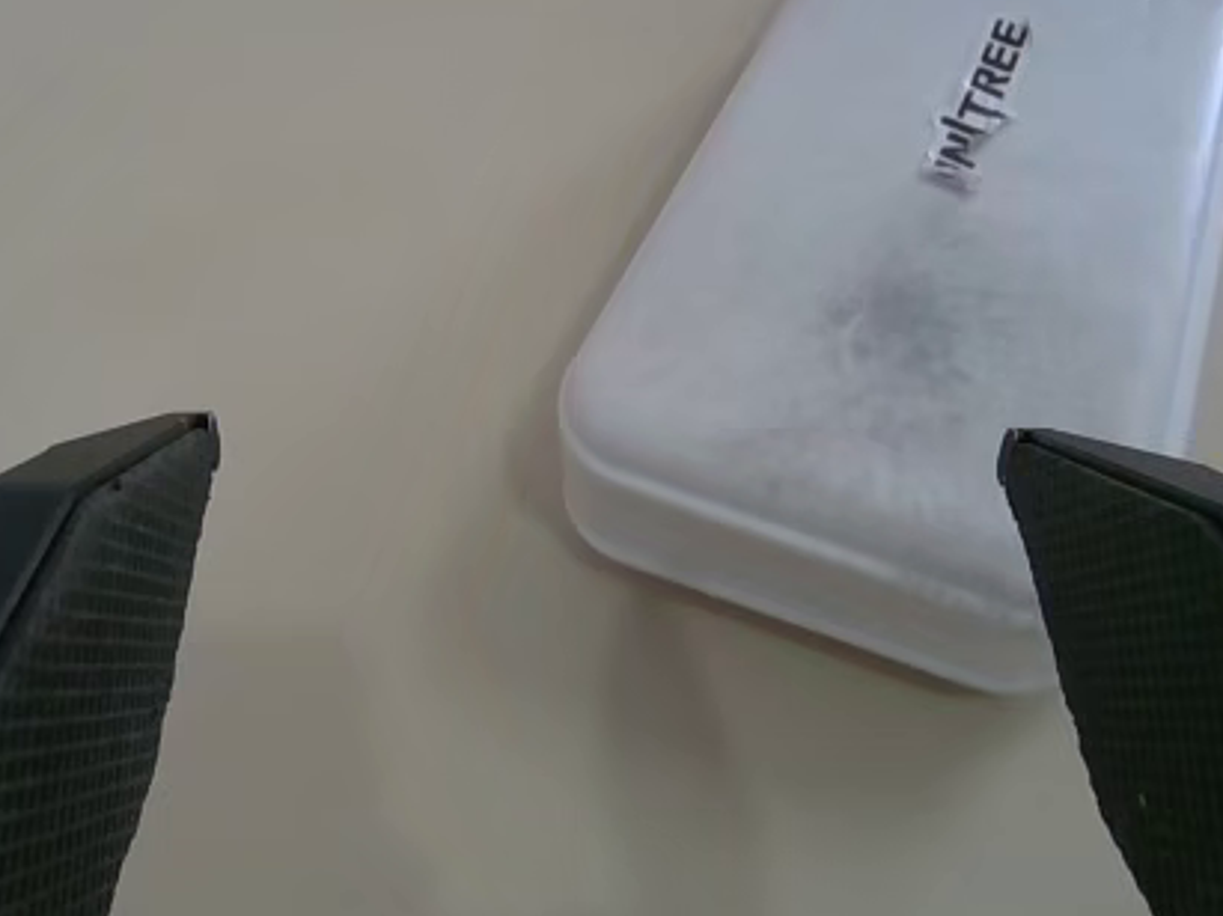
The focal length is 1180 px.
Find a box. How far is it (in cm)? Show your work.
Position in the image: (932, 278)
Edges: (696, 152), (1206, 334)
Span in the image = √((1206 - 696)² + (334 - 152)²) = 542 px
Actual span ≈ 7.2 cm
Distance from the camera = focal length × actual span / span in the image = 1180 × 7.2 / 542 = 15.7 cm
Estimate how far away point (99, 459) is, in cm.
8.4
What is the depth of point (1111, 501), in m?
0.085
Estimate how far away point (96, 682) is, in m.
0.073
